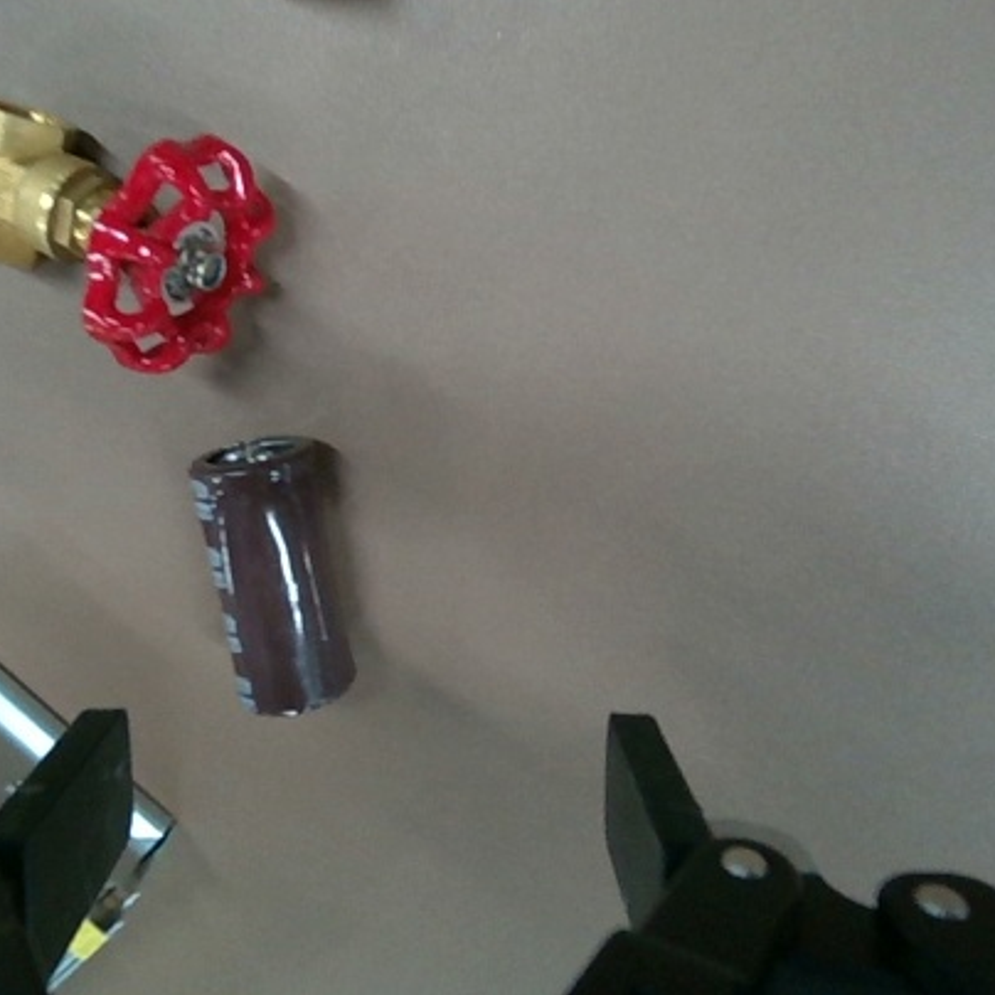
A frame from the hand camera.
Is the red-handled brass valve seen at (171, 254) located more than 4 centimetres to one side of the gripper's pointing line? Reply YES or NO. Answer: YES
quick one: in the image, would the dark electrolytic capacitor seen at (272, 577) go down or up to get to the red-handled brass valve seen at (171, 254)? Answer: up
Would moving the gripper to the right take it toward the dark electrolytic capacitor seen at (272, 577)? Reply YES or NO. Answer: NO
